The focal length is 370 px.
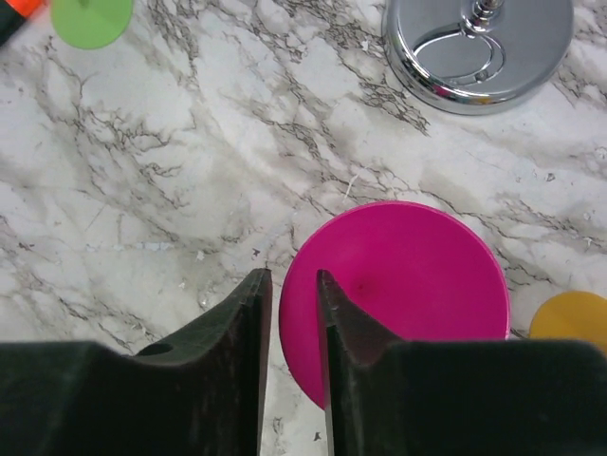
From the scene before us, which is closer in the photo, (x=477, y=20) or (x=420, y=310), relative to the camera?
(x=420, y=310)

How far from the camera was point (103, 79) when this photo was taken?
1.058ft

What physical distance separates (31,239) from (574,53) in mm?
482

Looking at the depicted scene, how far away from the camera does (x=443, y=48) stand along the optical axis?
28.9cm

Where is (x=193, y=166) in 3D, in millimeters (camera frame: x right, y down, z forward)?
(-95, -54, 312)

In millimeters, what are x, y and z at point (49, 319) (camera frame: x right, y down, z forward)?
(-217, 75, 310)

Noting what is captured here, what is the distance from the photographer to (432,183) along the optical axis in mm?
300

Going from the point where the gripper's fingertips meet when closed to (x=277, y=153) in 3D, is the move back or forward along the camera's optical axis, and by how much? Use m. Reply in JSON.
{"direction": "forward", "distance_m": 0.160}

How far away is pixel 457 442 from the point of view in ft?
0.09

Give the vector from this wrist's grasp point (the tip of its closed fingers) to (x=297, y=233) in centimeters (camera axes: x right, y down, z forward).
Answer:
(-0.2, -1.7, 15.5)

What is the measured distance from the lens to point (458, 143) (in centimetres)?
30.2

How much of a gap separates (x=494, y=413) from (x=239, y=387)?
72 millimetres

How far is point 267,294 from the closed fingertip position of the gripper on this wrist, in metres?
0.01

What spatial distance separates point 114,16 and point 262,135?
0.17 m

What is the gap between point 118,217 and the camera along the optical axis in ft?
1.03

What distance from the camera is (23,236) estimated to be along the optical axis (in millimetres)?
317

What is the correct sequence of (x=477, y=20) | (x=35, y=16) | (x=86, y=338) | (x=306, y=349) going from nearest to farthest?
(x=306, y=349)
(x=477, y=20)
(x=86, y=338)
(x=35, y=16)

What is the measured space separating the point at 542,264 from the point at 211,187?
27.5 cm

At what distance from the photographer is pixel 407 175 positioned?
0.991 feet

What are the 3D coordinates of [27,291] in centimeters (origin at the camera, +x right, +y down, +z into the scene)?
(-23.8, 5.1, 31.3)

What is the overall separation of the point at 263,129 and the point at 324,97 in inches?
2.29

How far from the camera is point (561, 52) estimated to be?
283 millimetres

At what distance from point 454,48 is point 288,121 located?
142 mm

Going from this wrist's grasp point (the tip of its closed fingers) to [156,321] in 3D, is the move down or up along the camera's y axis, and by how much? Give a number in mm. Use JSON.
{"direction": "down", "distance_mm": 55}

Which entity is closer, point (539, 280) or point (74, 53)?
point (539, 280)

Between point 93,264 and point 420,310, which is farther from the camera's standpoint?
point 93,264

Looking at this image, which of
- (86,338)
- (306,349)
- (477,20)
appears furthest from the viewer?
(86,338)
